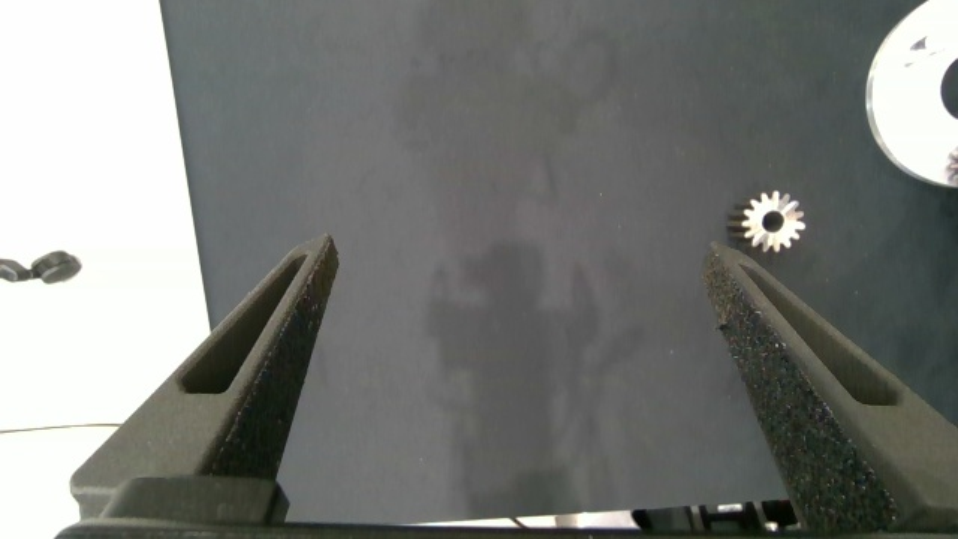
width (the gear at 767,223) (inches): 1.7
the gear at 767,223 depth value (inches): 13.7
